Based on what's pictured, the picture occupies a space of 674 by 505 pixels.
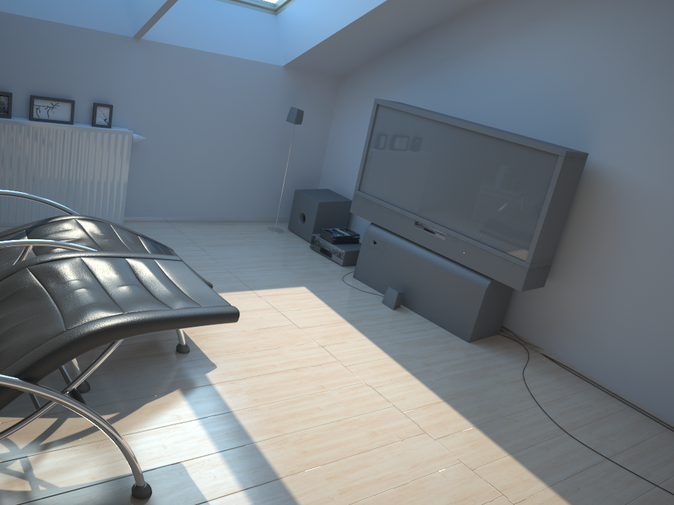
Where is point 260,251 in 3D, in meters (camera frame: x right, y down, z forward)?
(-0.65, -0.01, 5.27)

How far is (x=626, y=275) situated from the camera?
3918 millimetres

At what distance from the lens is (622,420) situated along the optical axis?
12.2 ft

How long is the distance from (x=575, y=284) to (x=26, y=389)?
11.4 feet

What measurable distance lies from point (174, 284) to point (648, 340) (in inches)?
116

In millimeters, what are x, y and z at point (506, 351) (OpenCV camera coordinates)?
(1196, 699, 4331)

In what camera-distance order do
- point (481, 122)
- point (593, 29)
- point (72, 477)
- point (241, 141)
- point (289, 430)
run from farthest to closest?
point (241, 141), point (481, 122), point (593, 29), point (289, 430), point (72, 477)

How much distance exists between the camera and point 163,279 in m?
2.55

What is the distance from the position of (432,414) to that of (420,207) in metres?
1.80

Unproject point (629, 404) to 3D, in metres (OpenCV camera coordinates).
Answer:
(1.88, 0.97, 3.93)

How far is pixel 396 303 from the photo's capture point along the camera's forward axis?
182 inches

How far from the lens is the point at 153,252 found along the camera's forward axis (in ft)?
11.7

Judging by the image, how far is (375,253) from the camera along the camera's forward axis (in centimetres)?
494

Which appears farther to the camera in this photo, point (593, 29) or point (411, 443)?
point (593, 29)

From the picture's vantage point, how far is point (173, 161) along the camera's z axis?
535 centimetres

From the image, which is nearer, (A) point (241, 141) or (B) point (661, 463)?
(B) point (661, 463)

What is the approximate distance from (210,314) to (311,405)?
3.49 ft

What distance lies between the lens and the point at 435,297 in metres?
4.53

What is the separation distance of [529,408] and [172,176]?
351 centimetres

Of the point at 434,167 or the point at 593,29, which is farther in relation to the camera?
the point at 434,167

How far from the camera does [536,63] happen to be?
4.38 metres

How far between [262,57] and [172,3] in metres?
1.30

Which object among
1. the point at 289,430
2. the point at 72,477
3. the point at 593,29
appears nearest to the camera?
the point at 72,477
